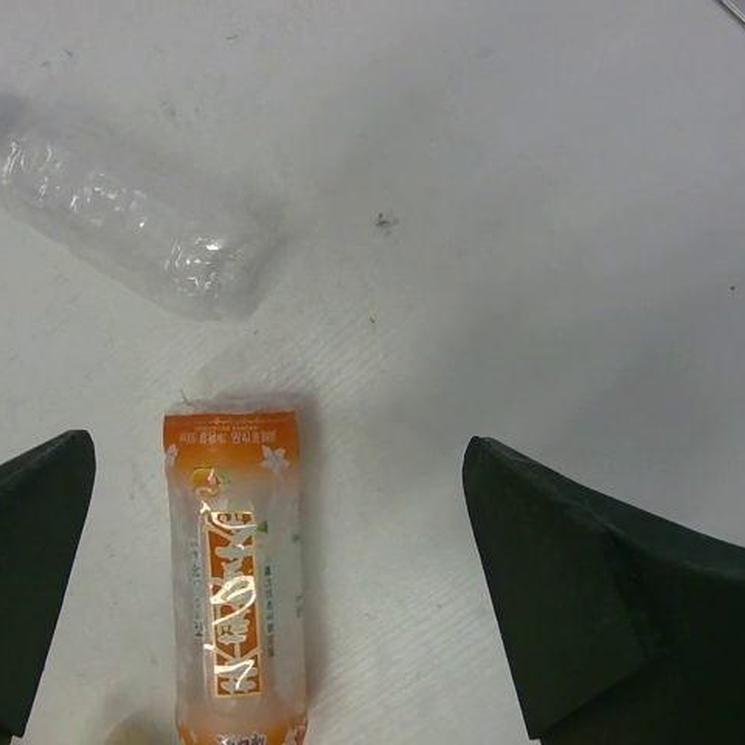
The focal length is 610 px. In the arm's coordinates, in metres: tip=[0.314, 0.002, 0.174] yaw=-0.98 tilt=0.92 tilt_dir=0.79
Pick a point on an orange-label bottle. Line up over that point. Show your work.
Orange-label bottle: pixel (233, 450)
Where the gripper would land: (366, 417)
Gap right in the image ≈ -0.051 m
Gap up in the image ≈ -0.013 m
Image right, in the arm's axes = (cos(yaw), sin(yaw)) = (cos(-0.98), sin(-0.98)) = (0.557, -0.830)
Image up, in the arm's axes = (-sin(yaw), cos(yaw)) = (0.830, 0.557)
Move = gap right * image right + gap up * image up = -0.051 * (0.557, -0.830) + (-0.013) * (0.830, 0.557) = (-0.039, 0.035) m
New position = tip + move = (0.314, 0.002) + (-0.039, 0.035) = (0.275, 0.037) m
Length of the move = sqrt((-0.039)^2 + 0.035^2) = 0.052 m
Lined up to begin with (within 0.02 m)? 0.052 >= 0.02, so no
